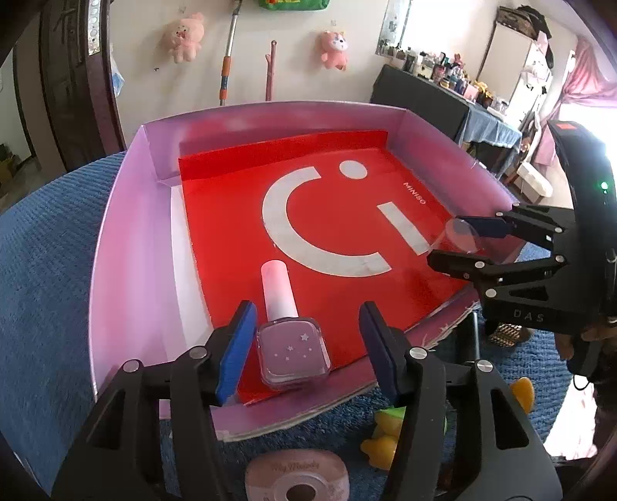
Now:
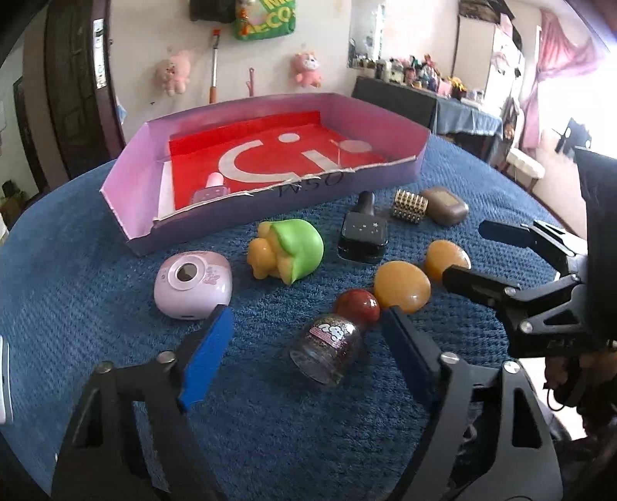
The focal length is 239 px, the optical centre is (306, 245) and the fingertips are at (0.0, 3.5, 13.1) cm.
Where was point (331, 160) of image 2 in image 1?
[420, 232]
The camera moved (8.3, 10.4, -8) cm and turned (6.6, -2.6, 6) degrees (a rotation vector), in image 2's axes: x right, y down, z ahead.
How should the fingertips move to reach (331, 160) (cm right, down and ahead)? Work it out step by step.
Match in image 1: (420, 232)
Lens distortion: small
Without the rotation = (420, 232) rotated by (-6.6, 2.6, -6) degrees = (433, 247)
Disparity in x = 433 - 331 = 102 px
Pixels from centre = 433 - 306 = 127 px
Depth = (focal length * move right - pixels from centre * move ahead) / disparity = (239 * 8.3 - 127 * (-8)) / 102 = (1983.7 - (-1016)) / 102 = 2999.7 / 102 = 29.4 cm
Right of the camera: about 3.3 cm
Down from the camera: about -11.0 cm
Offset = (right, down, depth) - fingertips = (3.3, -11.0, 29.4) - (0.0, 3.5, 13.1) = (3.3, -14.5, 16.3) cm
Is that point where the fingertips would close? no
